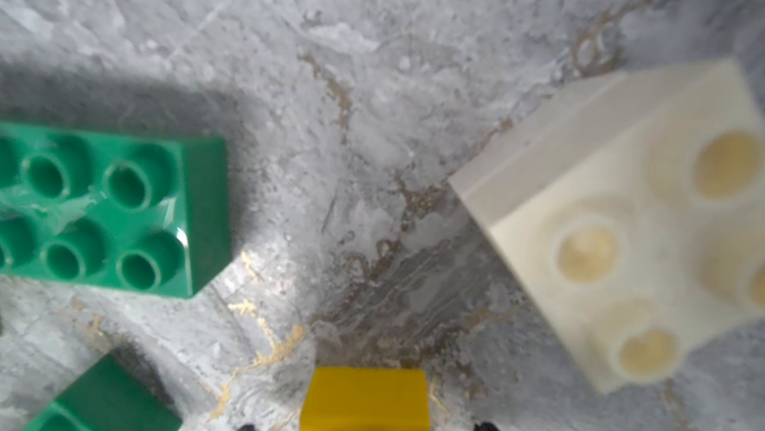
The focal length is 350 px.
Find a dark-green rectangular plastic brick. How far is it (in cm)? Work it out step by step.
Location: (91, 208)
Edge pixels: (50, 279), (62, 129)
Size in pixels = √((62 - 50)² + (279 - 129)²) = 150 px
Real size ≈ 2.8 cm
Distance = focal length · real size / size in pixels = 350 · 2.8 / 150 = 6.5 cm
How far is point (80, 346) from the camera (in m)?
0.11
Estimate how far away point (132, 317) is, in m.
0.10
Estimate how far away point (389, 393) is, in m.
0.09
